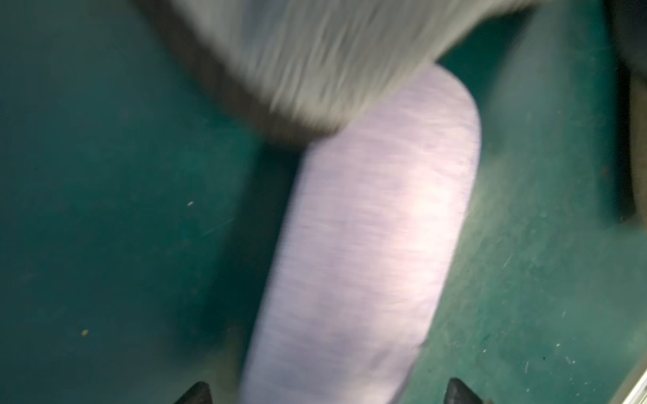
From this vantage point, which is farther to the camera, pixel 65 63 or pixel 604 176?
pixel 604 176

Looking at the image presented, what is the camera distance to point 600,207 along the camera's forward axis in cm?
15.9

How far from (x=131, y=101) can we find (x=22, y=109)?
0.031m

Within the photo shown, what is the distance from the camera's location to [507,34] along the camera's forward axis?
0.129 m

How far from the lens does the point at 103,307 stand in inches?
3.98

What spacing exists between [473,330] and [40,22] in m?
0.220

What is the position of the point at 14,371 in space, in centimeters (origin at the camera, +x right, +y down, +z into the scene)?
(-11.2, 5.8, 9.7)

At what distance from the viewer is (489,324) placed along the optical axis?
15.0 cm

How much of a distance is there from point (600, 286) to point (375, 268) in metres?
0.188

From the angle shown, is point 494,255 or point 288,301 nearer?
point 288,301

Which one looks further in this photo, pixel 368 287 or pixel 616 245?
pixel 616 245

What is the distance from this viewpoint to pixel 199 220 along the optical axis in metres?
0.106

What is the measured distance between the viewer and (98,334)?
10.2cm

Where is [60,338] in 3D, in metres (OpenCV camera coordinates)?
(-0.098, 0.048, 0.099)

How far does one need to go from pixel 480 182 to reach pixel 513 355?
106 mm

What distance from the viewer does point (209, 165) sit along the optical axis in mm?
105

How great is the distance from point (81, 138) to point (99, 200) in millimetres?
20

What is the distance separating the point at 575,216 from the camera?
155 millimetres

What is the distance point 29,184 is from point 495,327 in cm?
22.0

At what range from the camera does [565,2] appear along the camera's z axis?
13.5 cm

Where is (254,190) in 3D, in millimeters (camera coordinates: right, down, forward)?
(-28, -4, 109)
